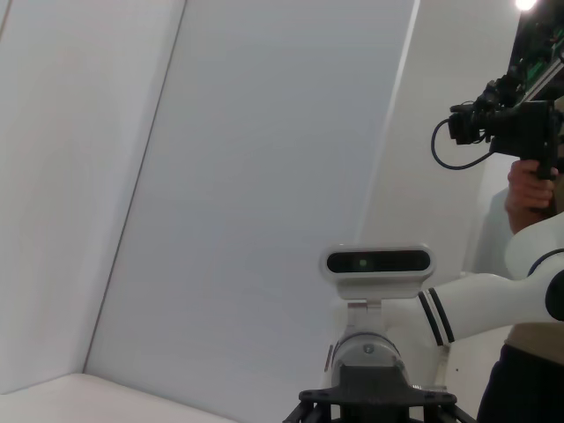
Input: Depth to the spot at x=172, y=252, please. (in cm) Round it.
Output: That's 90 cm.
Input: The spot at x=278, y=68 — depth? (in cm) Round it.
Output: Looks like 91 cm.
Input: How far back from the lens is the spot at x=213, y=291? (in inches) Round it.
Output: Roughly 35 in from the viewpoint.
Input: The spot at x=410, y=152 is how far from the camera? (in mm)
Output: It's 1985 mm away.
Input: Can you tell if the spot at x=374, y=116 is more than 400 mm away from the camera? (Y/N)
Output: Y
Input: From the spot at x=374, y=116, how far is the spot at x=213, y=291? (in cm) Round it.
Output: About 39 cm apart.
